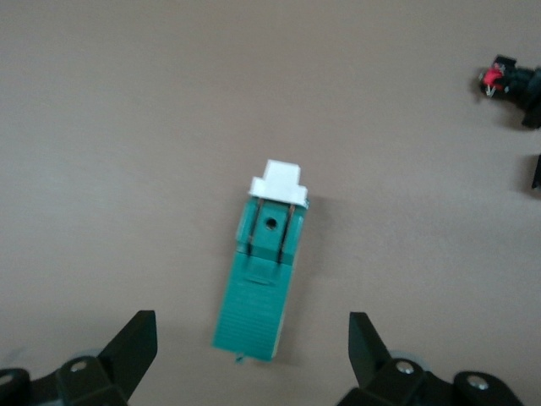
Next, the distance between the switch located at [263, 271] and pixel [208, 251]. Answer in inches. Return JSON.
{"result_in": 2.4}
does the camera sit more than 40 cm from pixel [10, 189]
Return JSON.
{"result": false}
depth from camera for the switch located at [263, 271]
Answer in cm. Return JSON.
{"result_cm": 22.8}
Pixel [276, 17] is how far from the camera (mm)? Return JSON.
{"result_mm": 311}
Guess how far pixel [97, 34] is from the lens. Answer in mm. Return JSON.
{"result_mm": 316}
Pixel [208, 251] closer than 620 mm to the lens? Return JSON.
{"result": true}
